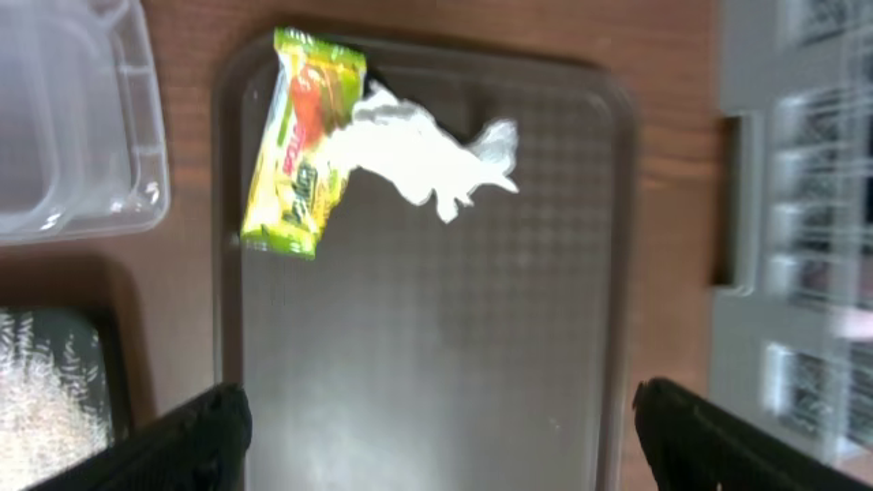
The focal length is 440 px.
1. How far in front of the end effector tip, along its axis, is the white tissue?
0.207 metres
2. Tell me the horizontal and vertical moves to align the end effector with the white tissue.
left 0.030 metres, up 0.009 metres
